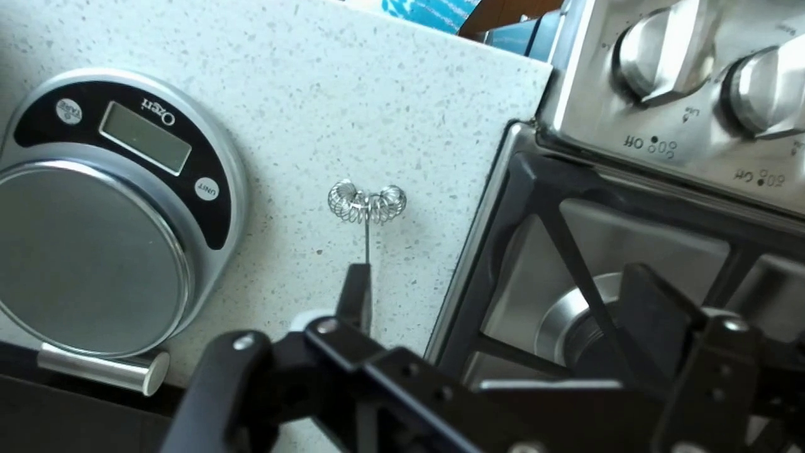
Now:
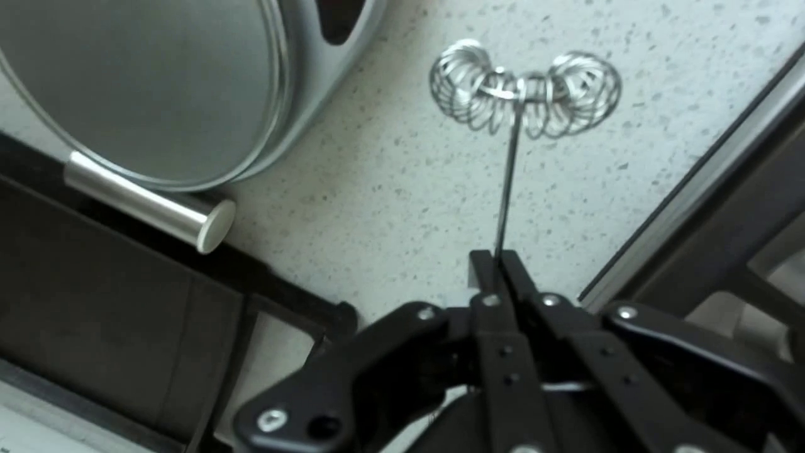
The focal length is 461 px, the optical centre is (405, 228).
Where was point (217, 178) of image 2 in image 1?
[156, 341]
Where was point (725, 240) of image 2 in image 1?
[465, 320]
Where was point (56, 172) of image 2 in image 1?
[29, 359]
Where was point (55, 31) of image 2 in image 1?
[33, 273]
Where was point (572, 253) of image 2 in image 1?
[404, 340]
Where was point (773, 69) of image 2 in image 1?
[470, 218]
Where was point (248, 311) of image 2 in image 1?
hidden
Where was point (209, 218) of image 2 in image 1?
[150, 368]
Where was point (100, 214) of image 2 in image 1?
[65, 383]
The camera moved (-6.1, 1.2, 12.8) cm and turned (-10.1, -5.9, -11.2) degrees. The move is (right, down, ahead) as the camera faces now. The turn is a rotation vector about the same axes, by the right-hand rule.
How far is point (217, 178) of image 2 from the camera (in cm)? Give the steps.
In image 1: (156, 341)
Lens distortion: small
Corrected for the turn = (156, 341) rotated by (10.1, 5.9, 11.2) degrees = (210, 212)
Shift in y = 212 − 178 = 34 px
Pixels from centre = 212 − 228 = -16 px
Depth = (focal length × move down − pixels from centre × move ahead) ÷ shift = (461 × 1.2 − (-16) × 12.8) ÷ 34 = (553.2 − (-204.8)) ÷ 34 = 758 ÷ 34 = 22.3 cm
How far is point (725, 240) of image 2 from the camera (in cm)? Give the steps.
In image 1: (465, 320)
Lens distortion: small
Corrected for the turn = (465, 320) rotated by (10.1, 5.9, 11.2) degrees = (501, 253)
Shift in x = 501 − 725 = -224 px
Pixels from centre = 501 − 405 = 96 px
Depth = (focal length × move right − pixels from centre × move ahead) ÷ shift = (461 × (-6.1) − 96 × 12.8) ÷ (-224) = (-2812.1 − 1228.8) ÷ (-224) = -4040.9 ÷ (-224) = 18.0 cm
